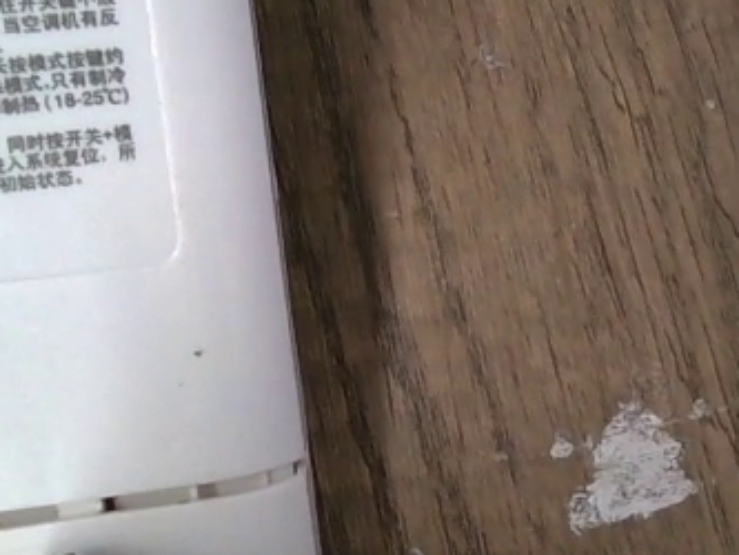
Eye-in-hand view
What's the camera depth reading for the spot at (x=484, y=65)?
135 millimetres

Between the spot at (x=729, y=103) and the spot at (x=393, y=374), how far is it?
68 millimetres

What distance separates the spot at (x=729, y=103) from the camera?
135 millimetres

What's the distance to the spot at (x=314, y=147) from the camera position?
133 millimetres

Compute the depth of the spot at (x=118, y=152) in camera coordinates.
98 millimetres

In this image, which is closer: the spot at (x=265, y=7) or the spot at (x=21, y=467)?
The spot at (x=21, y=467)

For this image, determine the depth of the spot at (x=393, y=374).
128 millimetres

